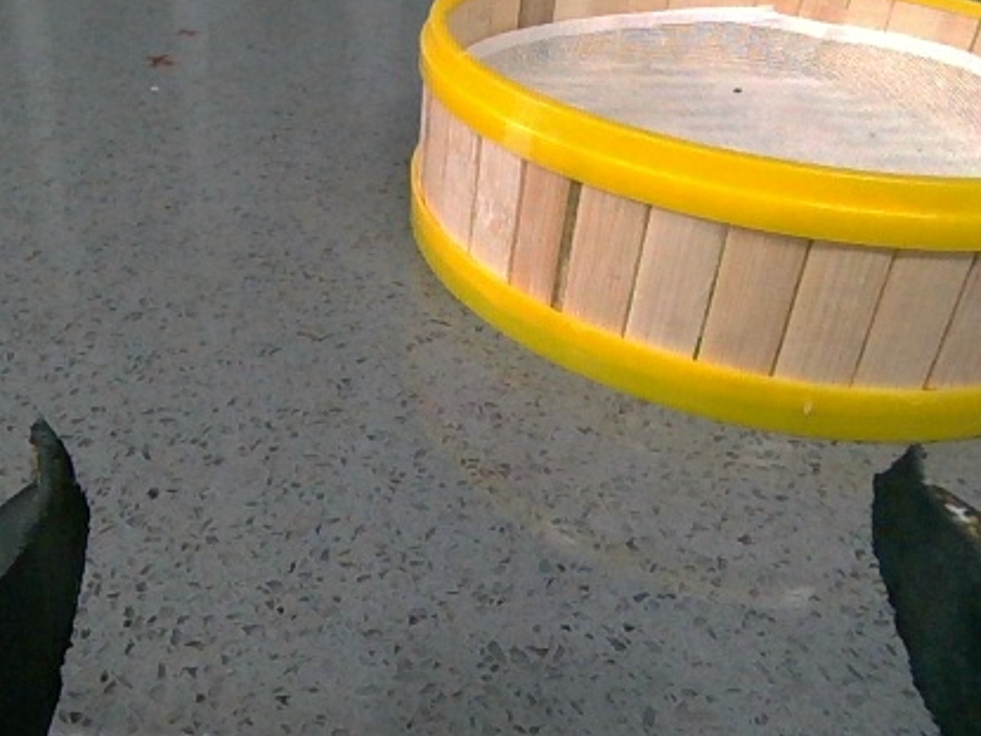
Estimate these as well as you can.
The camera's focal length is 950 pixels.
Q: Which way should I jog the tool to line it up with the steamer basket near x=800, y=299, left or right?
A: For the steamer basket near x=800, y=299, it's right.
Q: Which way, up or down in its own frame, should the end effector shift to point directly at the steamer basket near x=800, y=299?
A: It's down in the gripper's frame.
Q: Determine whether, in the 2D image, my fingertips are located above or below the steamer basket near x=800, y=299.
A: In the 2D image, the fingertips are below the steamer basket near x=800, y=299.
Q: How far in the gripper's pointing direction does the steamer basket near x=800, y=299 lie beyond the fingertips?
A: Around 10.4cm forward.
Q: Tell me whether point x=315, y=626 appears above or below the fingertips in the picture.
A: In the picture, point x=315, y=626 is below the fingertips.
